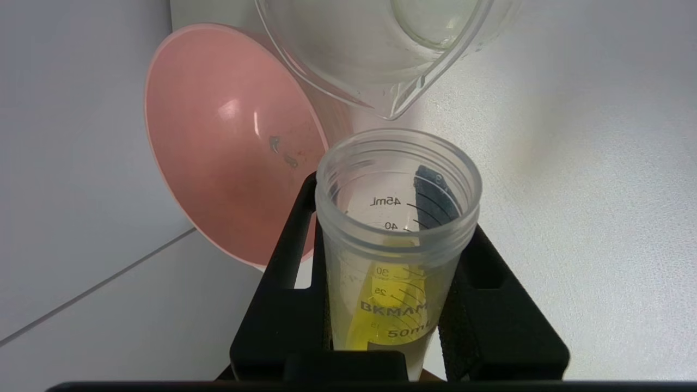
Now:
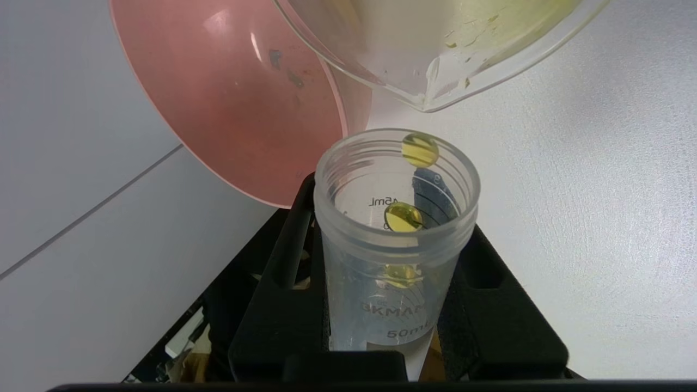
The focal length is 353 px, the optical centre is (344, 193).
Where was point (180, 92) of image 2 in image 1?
[189, 169]
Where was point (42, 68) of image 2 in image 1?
[73, 151]
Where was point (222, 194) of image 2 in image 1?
[213, 294]
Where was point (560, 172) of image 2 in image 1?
[529, 222]
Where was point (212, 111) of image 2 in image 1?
[215, 187]
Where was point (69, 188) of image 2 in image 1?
[66, 267]
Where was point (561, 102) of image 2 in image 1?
[515, 157]
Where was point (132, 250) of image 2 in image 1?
[111, 348]
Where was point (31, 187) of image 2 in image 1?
[30, 261]
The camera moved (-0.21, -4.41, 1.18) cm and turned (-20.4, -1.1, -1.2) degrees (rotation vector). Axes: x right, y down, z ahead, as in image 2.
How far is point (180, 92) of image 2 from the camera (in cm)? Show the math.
In image 1: (189, 169)
Lens distortion: small
Without the rotation = (189, 169) rotated by (20.4, 1.1, 1.2) degrees = (185, 31)
Shift in y = 31 − 92 = -61 px
Pixels from centre = 31 − 193 = -162 px
Depth = (focal length × move down − pixels from centre × move ahead) / shift = (353 × (-4.41) − (-162) × 1.18) / (-61) = (-1556.73 − (-191.16)) / (-61) = -1365.57 / (-61) = 22.4 cm
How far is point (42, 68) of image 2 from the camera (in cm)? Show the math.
In image 1: (73, 151)
Lens distortion: small
Without the rotation = (73, 151) rotated by (20.4, 1.1, 1.2) degrees = (55, 7)
Shift in y = 7 − 68 = -61 px
Pixels from centre = 7 − 193 = -186 px
Depth = (focal length × move down − pixels from centre × move ahead) / shift = (353 × (-4.41) − (-186) × 1.18) / (-61) = (-1556.73 − (-219.48)) / (-61) = -1337.25 / (-61) = 21.9 cm
